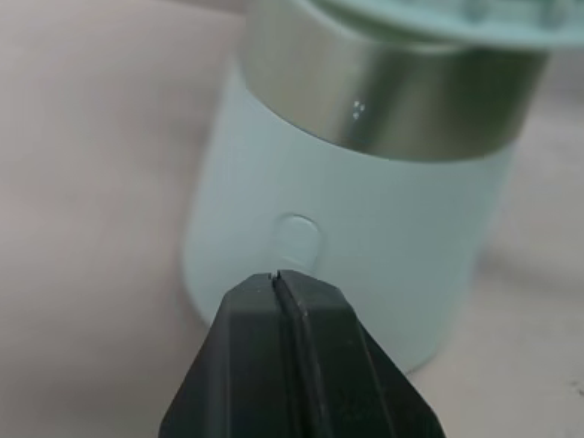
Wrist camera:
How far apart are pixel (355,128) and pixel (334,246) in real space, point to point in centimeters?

2.3

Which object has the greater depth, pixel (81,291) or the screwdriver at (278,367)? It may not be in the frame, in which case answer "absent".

absent

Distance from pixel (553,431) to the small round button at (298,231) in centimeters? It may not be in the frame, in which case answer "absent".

8.4

